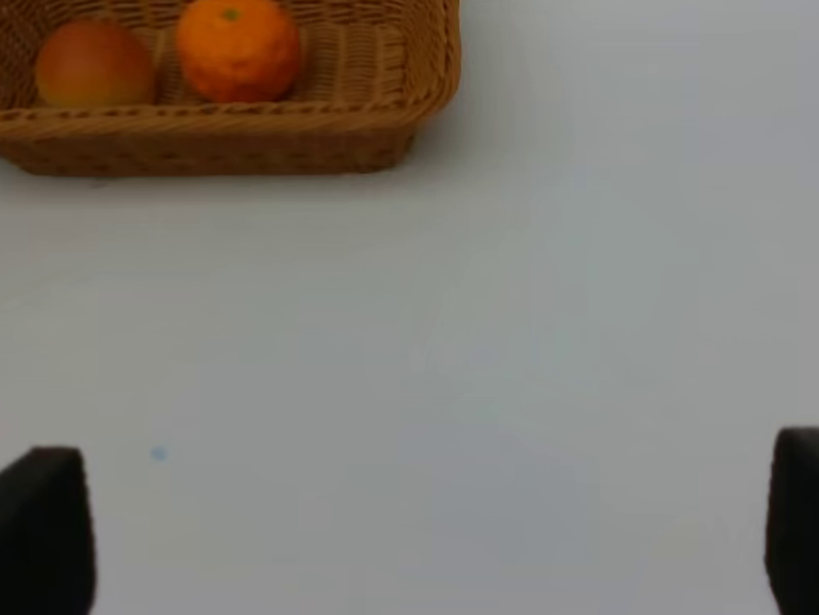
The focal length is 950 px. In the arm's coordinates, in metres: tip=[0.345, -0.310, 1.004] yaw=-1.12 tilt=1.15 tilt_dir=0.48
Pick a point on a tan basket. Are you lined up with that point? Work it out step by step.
Tan basket: pixel (196, 149)
Going straight down, the gripper lands: below the image
Error right in the image ~ -0.122 m
Error up in the image ~ 0.343 m
Image right, in the arm's axes = (cos(yaw), sin(yaw)) = (cos(-1.12), sin(-1.12)) = (0.436, -0.900)
Image up, in the arm's axes = (-sin(yaw), cos(yaw)) = (0.900, 0.436)
Move = error right * image right + error up * image up = -0.122 * (0.436, -0.900) + 0.343 * (0.900, 0.436) = (0.256, 0.259) m
New position = tip + move = (0.345, -0.310) + (0.256, 0.259) = (0.601, -0.051) m
Length of the move = sqrt(0.256**2 + 0.259**2) = 0.364 m
Lined up (within 0.02 m)? 0.364 >= 0.02, so no
